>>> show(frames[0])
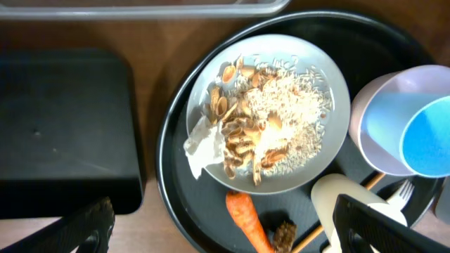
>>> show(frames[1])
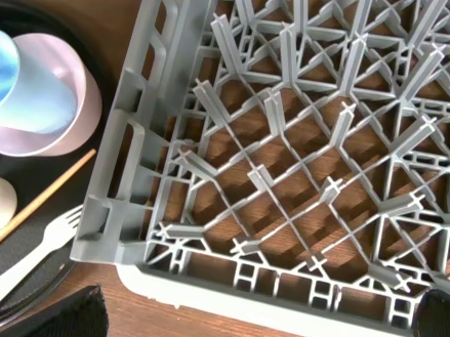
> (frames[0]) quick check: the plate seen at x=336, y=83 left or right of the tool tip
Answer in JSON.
{"answer": "right"}
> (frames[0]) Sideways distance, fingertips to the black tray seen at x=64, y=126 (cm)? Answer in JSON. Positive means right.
{"right_cm": -19.7}
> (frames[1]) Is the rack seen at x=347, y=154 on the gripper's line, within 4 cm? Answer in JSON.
{"answer": false}
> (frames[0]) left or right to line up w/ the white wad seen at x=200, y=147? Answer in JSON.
{"answer": "left"}
